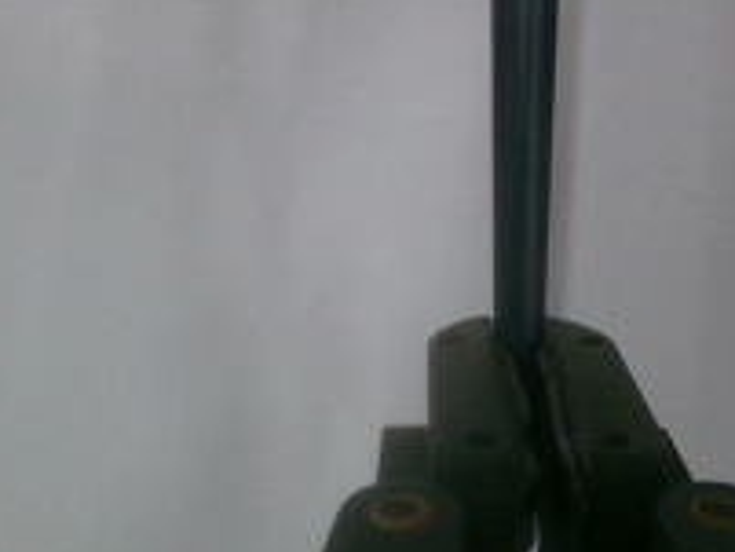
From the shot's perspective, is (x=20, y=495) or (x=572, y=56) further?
(x=572, y=56)

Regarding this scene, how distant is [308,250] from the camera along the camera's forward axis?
0.161 metres

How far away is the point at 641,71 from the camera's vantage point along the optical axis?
0.579 feet

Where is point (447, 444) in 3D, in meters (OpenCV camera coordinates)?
(0.008, 0.017, 0.078)

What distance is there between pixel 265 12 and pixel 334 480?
0.101 metres

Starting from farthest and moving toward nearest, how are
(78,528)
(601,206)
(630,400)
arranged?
(601,206) > (78,528) > (630,400)

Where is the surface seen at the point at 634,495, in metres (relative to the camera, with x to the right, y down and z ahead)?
(0.026, 0.021, 0.073)

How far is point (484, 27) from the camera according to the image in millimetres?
179

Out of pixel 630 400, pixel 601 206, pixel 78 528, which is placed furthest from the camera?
pixel 601 206

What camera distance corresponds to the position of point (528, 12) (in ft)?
0.256

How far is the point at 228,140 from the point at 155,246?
0.027 m

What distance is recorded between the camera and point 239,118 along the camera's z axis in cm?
17.0

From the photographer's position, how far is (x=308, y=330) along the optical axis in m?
0.156

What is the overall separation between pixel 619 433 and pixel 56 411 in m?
0.110

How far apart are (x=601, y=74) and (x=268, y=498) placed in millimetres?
115

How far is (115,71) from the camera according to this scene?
0.568ft

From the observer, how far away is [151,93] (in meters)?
0.172

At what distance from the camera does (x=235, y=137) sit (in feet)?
0.555

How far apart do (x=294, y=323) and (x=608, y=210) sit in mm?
70

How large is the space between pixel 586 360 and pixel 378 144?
0.090 meters

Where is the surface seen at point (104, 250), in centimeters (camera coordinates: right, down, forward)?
(-5.1, -0.5, 16.1)

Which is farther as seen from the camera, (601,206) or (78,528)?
(601,206)

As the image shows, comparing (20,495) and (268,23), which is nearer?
(20,495)
